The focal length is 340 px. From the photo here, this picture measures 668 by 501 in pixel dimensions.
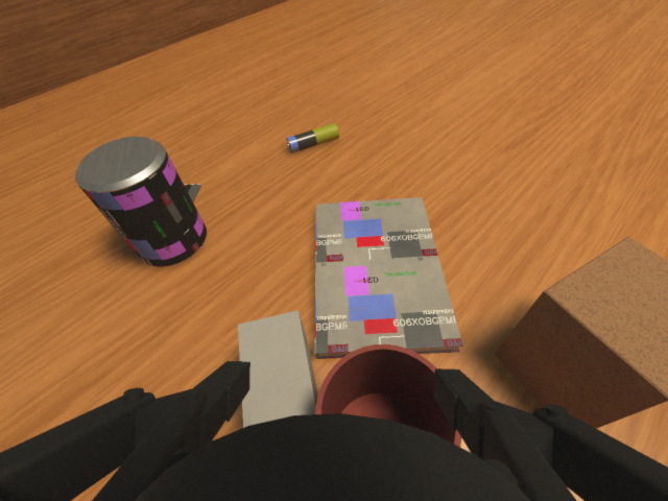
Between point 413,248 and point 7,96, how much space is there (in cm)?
74.9

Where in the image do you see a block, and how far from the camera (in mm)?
(277,368), 220 mm

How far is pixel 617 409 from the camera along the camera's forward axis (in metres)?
0.19

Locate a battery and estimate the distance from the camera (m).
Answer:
[312, 138], 0.451 m

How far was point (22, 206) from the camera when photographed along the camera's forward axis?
42.8 cm

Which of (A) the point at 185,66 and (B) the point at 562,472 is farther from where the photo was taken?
(A) the point at 185,66

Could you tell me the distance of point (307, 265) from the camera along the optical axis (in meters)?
0.34

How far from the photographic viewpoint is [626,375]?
17.4cm

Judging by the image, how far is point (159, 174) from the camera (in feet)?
0.94

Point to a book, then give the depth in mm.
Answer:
(380,280), 311 mm

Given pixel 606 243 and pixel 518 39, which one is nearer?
pixel 606 243

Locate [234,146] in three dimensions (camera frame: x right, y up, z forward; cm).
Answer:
(-14.1, 14.7, 48.0)

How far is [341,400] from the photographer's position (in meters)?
0.23

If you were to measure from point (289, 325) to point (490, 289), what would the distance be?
190 millimetres

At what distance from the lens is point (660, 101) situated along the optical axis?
482 mm

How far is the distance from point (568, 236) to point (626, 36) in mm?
556

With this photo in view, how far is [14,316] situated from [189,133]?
31.5 centimetres

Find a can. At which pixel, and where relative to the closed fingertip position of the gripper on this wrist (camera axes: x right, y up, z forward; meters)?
[143,199], offset (-0.162, 0.088, 0.163)

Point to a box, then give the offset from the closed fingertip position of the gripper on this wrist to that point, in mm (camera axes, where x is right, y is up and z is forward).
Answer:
(597, 337), offset (137, -1, 60)

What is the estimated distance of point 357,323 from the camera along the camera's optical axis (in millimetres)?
286

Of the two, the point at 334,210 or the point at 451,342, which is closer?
the point at 451,342

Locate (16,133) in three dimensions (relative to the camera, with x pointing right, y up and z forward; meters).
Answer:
(-0.508, 0.188, 0.541)
